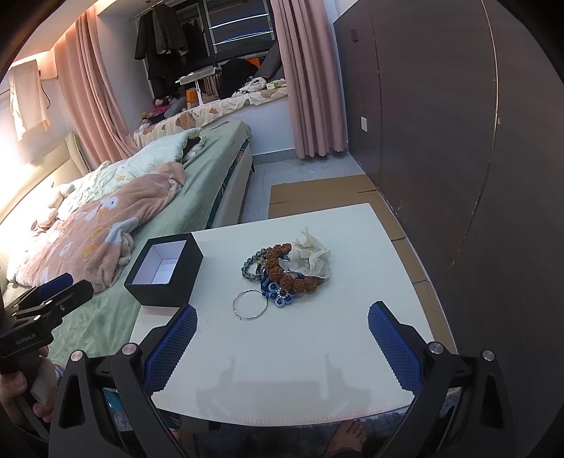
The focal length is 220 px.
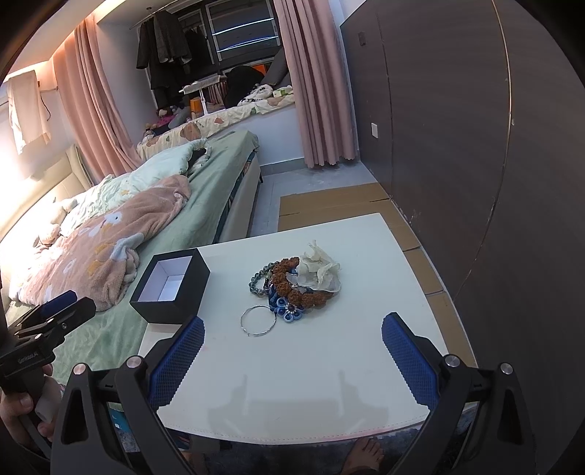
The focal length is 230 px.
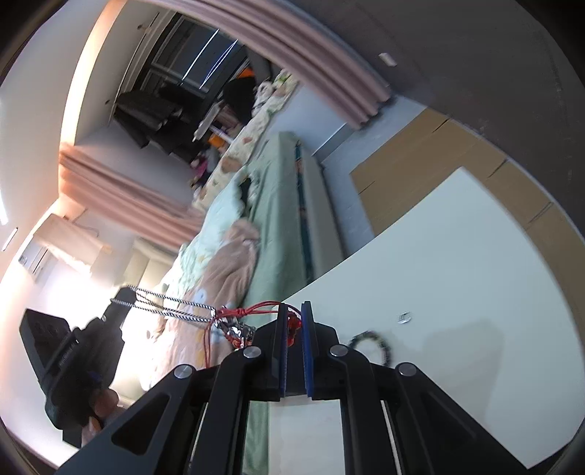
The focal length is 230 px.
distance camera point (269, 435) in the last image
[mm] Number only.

291

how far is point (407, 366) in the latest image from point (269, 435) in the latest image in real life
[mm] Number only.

368

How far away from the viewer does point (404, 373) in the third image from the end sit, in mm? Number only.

62

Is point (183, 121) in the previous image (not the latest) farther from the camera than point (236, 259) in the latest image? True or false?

true

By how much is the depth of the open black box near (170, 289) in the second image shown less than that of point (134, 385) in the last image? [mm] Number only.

1139

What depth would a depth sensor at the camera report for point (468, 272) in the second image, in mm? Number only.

572

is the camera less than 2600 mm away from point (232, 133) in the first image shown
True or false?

true

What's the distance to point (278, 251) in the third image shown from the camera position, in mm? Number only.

645

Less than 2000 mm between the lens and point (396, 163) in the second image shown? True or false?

true

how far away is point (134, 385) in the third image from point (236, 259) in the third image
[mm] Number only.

2089

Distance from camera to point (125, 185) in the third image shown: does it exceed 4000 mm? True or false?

false

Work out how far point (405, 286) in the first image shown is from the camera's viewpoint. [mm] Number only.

264

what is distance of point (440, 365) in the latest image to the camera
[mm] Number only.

171

